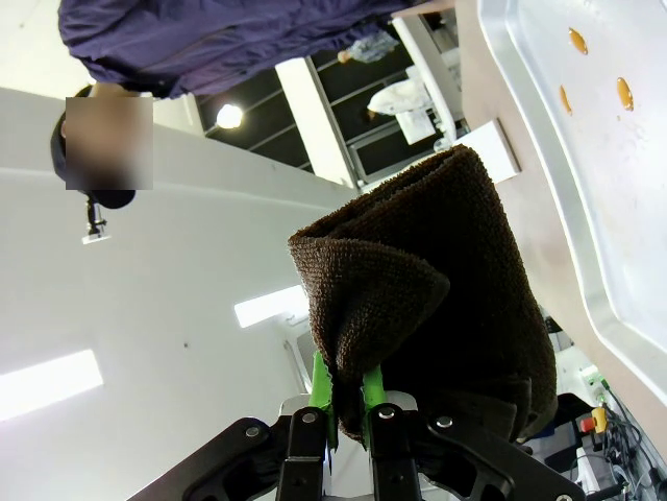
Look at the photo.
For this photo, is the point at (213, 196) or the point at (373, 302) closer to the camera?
The closer one is the point at (373, 302).
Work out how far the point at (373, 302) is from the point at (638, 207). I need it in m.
Around 0.233 metres, point to point.
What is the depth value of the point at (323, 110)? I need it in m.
It's roughly 6.326 metres from the lens.
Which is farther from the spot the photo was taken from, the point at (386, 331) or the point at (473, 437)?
The farther one is the point at (386, 331).
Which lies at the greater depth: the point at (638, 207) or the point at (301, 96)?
That would be the point at (301, 96).
